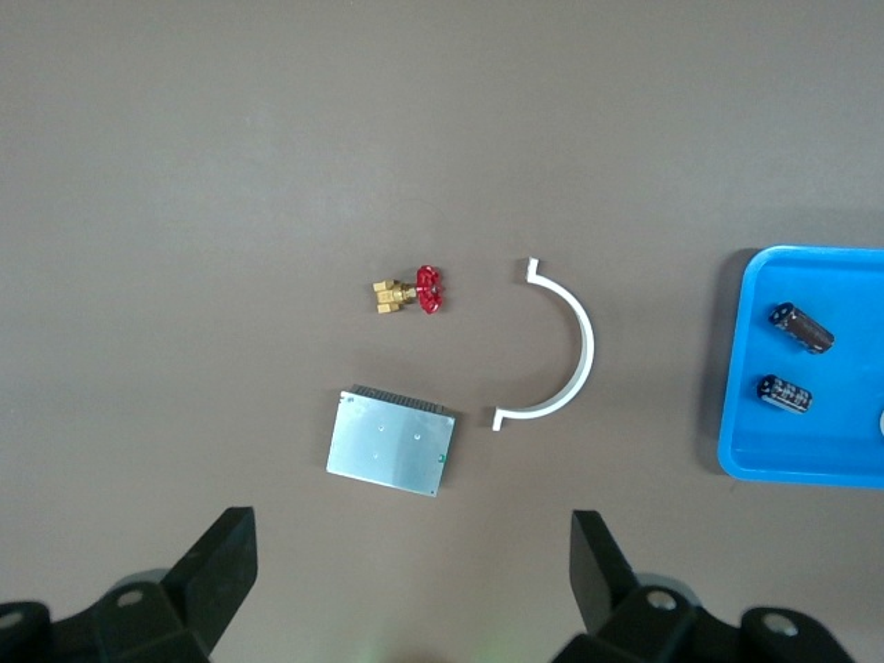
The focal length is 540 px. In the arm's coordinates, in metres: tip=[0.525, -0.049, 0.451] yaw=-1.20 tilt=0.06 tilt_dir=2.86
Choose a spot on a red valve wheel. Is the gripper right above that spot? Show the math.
Red valve wheel: pixel (428, 286)
Going straight down, the gripper lands at: (453, 335)
Gap right in the picture ≈ -0.024 m
Gap up in the picture ≈ 0.060 m
Picture right, in the arm's axes = (cos(yaw), sin(yaw)) = (cos(-1.20), sin(-1.20)) = (0.362, -0.932)
Picture up, in the arm's axes = (-sin(yaw), cos(yaw)) = (0.932, 0.362)
Move = gap right × picture right + gap up × picture up = -0.024 × (0.362, -0.932) + 0.060 × (0.932, 0.362) = (0.047, 0.044) m
New position = tip + move = (0.525, -0.049) + (0.047, 0.044) = (0.572, -0.005) m
Length of the move = √(0.047² + 0.044²) = 0.064 m
Lined up (within 0.02 m)? 0.064 ≥ 0.02, so no
